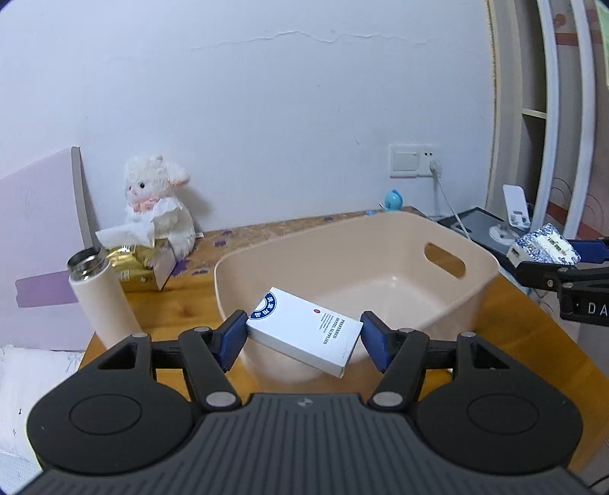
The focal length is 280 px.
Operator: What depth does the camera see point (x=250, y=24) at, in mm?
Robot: About 481 millimetres
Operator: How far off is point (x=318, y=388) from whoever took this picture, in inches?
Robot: About 7.4 inches
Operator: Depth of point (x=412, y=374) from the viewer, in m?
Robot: About 0.070 metres
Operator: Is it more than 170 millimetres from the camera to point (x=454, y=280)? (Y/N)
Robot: Y
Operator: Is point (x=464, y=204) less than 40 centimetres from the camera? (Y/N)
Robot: N
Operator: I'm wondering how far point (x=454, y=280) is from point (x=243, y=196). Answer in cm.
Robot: About 50.5 centimetres
